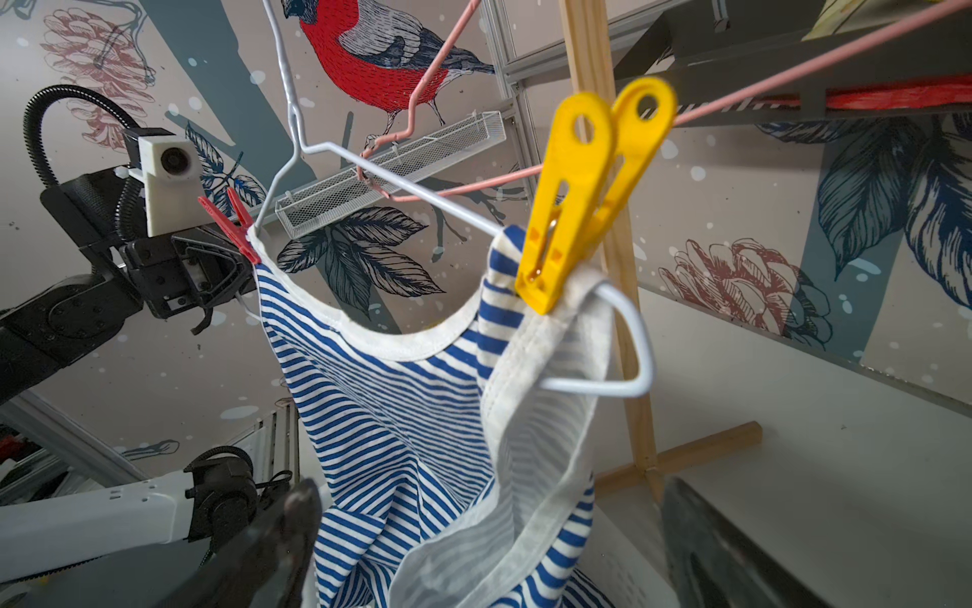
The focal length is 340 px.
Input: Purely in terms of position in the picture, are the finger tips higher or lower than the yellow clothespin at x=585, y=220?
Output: Lower
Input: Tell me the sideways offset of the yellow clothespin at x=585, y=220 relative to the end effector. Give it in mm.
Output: Right 21 mm
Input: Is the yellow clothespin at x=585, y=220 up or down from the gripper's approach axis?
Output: Up
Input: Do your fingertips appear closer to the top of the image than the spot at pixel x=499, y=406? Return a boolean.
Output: False
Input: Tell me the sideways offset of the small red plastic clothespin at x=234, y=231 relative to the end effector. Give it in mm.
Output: Left 199 mm
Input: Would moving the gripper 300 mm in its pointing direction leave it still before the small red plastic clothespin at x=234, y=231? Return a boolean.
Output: False
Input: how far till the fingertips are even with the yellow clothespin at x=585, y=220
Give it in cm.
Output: 1.3 cm
